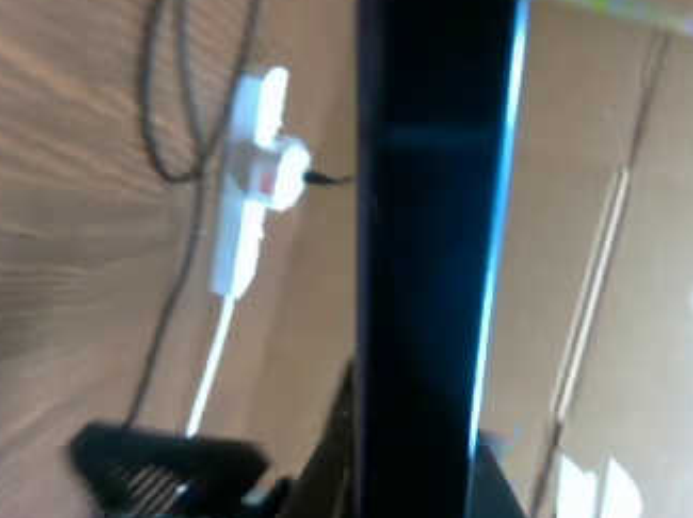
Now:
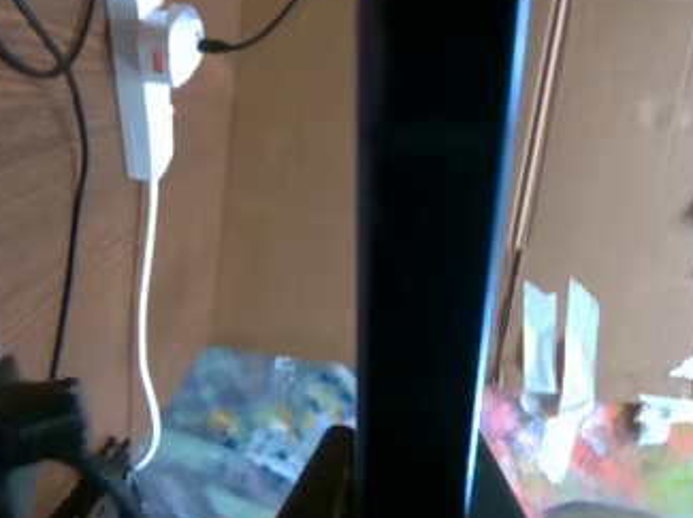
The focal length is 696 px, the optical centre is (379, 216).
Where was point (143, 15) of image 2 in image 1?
[261, 142]
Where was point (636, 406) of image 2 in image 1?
out of view
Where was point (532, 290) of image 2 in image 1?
[569, 466]
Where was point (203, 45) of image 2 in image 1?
[307, 176]
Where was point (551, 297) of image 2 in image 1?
[588, 476]
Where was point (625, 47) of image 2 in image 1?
[680, 234]
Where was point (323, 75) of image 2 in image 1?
hidden
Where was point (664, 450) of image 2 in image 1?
out of view
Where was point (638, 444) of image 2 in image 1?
out of view
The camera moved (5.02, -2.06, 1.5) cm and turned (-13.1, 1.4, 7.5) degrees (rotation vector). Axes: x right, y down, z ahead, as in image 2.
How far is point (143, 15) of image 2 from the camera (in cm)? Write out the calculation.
Same point in image 1: (261, 142)
Lens distortion: small
Without the rotation = (261, 142) rotated by (13.1, -1.4, -7.5) degrees = (217, -8)
Parallax in x = 217 − 143 = 74 px
Pixels from centre = 217 − 379 = -162 px
Depth = (focal length × move right − pixels from centre × move ahead) ÷ parallax = (696 × 5.02 − (-162) × 1.5) ÷ 74 = (3493.92 − (-243)) ÷ 74 = 3736.92 ÷ 74 = 50.5 cm
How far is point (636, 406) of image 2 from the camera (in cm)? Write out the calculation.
Same point in image 1: out of view, so can't triangulate
Depth ≈ 107.7 cm
